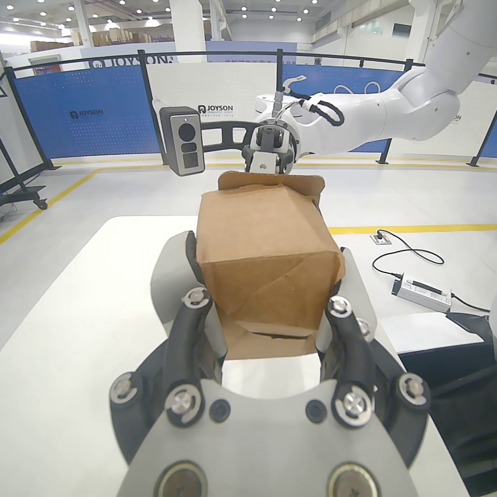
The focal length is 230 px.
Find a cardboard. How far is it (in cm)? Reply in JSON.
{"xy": [271, 261], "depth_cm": 10.0}
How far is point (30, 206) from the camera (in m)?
1.947
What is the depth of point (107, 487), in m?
0.198
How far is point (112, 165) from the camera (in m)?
2.790
